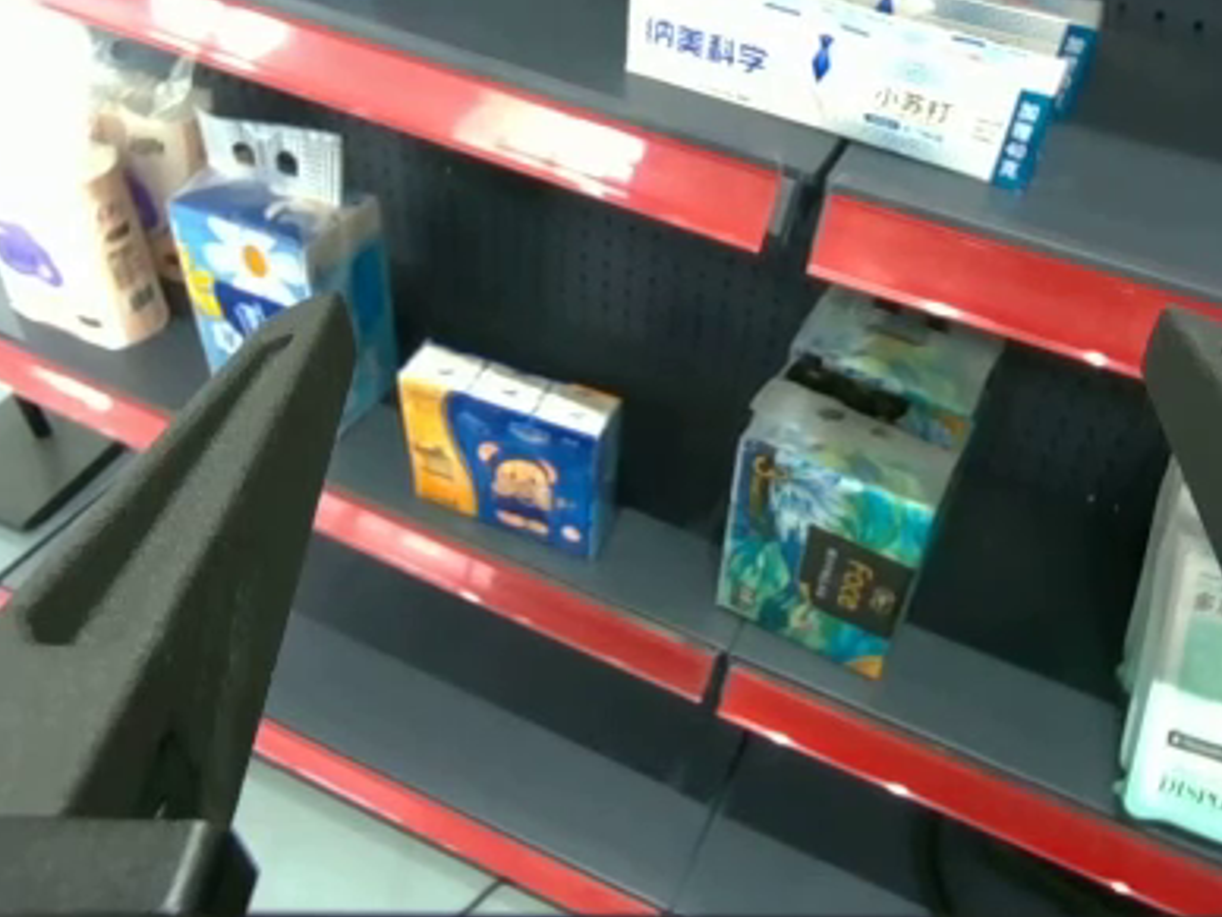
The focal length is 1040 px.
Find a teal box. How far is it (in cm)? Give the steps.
Pixel: (902, 363)
Endpoints: (801, 330), (981, 396)
Span in pixels = sqrt((981 - 801)^2 + (396 - 330)^2) = 192 px
Physical span ≈ 13.3 cm
Distance from the camera = focal length * physical span / span in pixels = 1040 * 13.3 / 192 = 72.0 cm
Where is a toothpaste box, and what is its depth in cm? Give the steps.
Pixel: (927, 92)
Endpoints: (631, 14), (1048, 126)
Span in pixels = sqrt((1048 - 631)^2 + (126 - 14)^2) = 432 px
Physical span ≈ 21.8 cm
Distance from the camera = focal length * physical span / span in pixels = 1040 * 21.8 / 432 = 52.5 cm
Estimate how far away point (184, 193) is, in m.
0.79
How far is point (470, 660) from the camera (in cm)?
114.7
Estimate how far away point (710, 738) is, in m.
1.10
